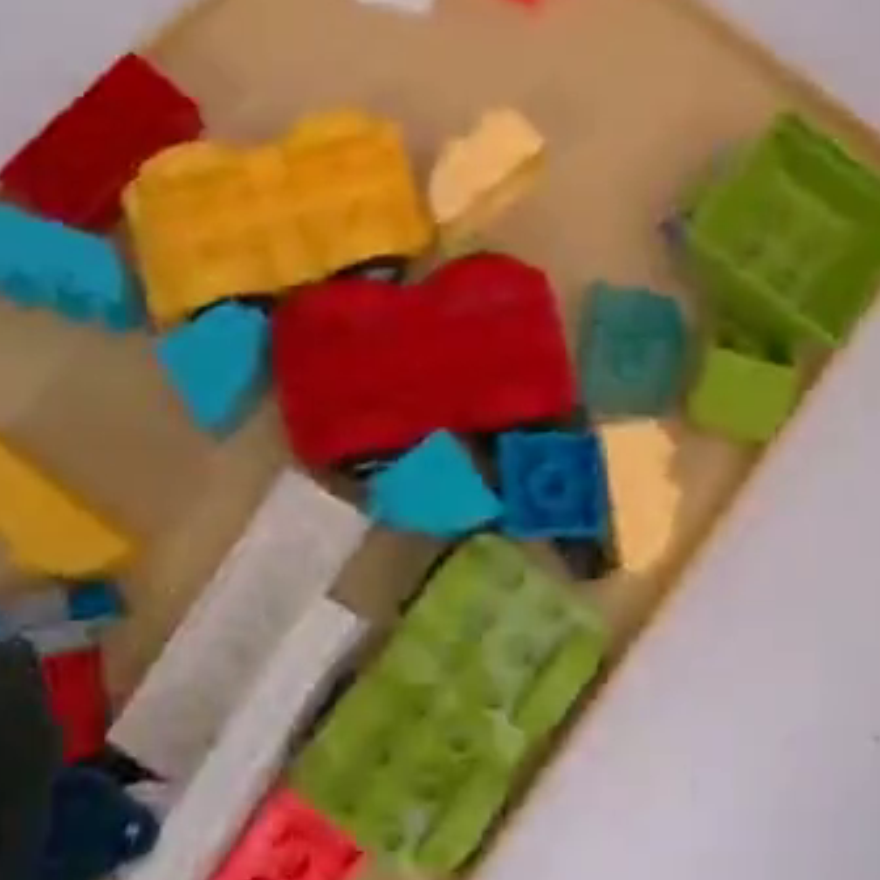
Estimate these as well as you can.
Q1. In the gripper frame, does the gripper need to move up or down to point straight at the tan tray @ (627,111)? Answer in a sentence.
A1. You'd move down.

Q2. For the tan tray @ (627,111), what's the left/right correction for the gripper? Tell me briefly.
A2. Best guess: 1.9in right.

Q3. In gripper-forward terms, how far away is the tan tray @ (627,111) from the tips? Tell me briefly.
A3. 12.7in ahead.

